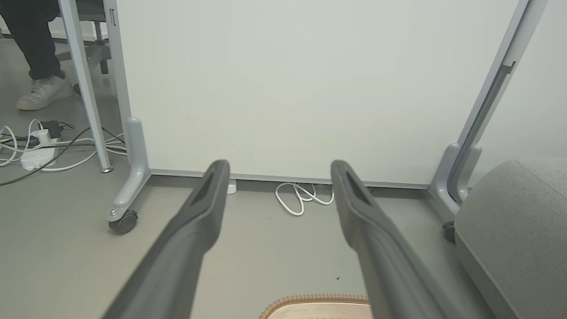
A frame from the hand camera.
In camera coordinates, pixel (504, 301) has a depth of twenty inches.
In camera coordinates, pixel (362, 32) has a depth of twenty-five inches.
In camera coordinates, pixel (330, 27) has a depth of twenty-five inches.
In camera coordinates, pixel (69, 272) has a depth of twenty-four inches.
In camera coordinates, pixel (269, 82) has a depth of twenty-seven inches.
In camera coordinates, pixel (56, 136) has a depth of forty inches.
